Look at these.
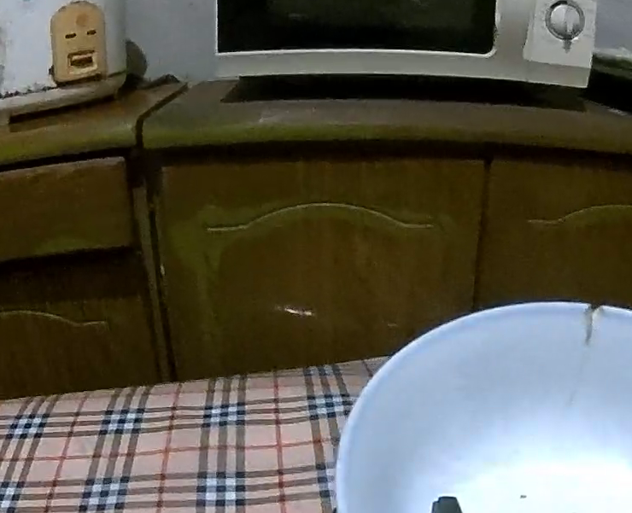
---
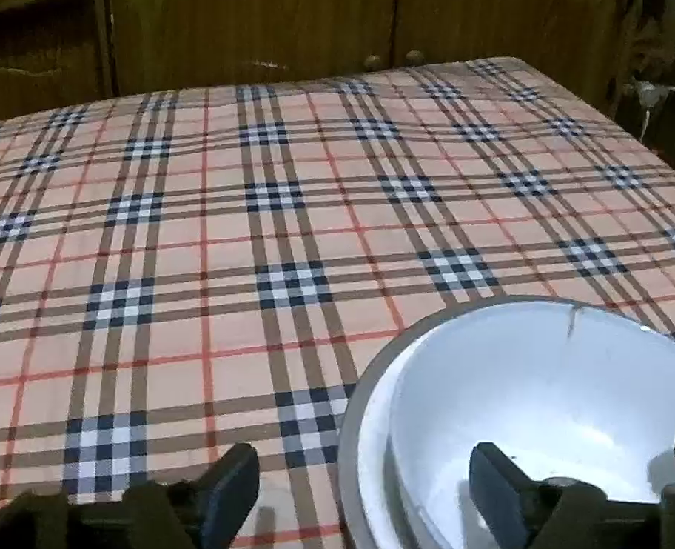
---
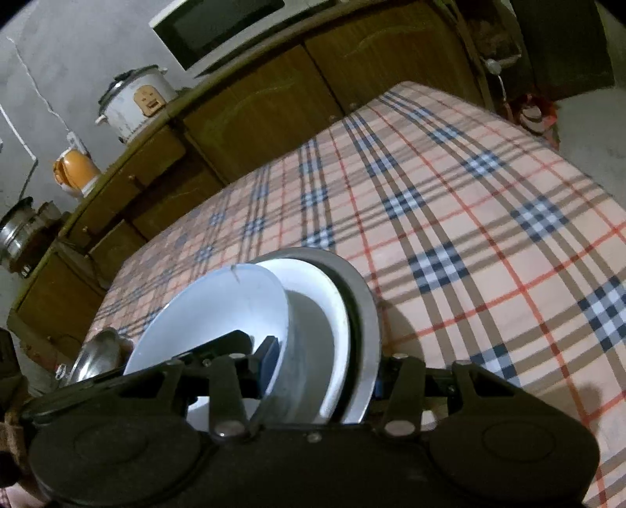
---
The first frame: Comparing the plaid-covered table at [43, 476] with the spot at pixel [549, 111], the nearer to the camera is the plaid-covered table at [43, 476].
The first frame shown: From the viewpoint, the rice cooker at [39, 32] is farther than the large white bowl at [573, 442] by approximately 57.5 cm.
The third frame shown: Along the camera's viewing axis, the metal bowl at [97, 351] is 40.0 cm out.
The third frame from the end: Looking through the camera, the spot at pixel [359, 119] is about 66.5 cm away.
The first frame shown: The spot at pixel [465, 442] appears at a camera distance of 16.9 cm.
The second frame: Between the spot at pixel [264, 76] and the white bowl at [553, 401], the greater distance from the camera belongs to the spot at pixel [264, 76].
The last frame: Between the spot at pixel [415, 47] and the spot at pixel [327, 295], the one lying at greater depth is the spot at pixel [415, 47].
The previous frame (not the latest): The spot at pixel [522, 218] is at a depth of 37.6 cm.
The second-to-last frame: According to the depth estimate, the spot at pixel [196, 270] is 31.2 cm from the camera.
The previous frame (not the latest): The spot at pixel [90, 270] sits 31.1 cm from the camera.
